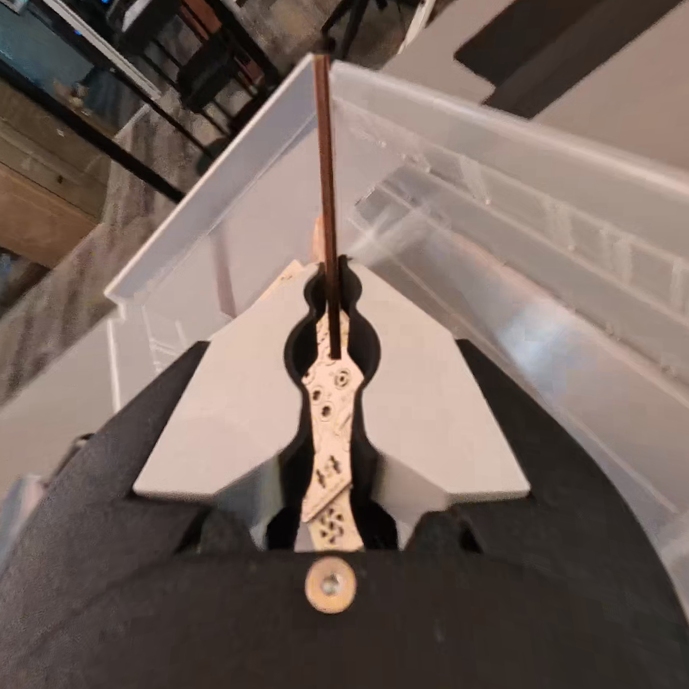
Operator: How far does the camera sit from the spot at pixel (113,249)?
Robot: 2382 mm
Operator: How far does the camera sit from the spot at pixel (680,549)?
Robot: 151 mm
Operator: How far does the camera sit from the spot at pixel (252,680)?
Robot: 46 mm
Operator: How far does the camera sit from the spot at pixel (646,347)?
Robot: 171 mm
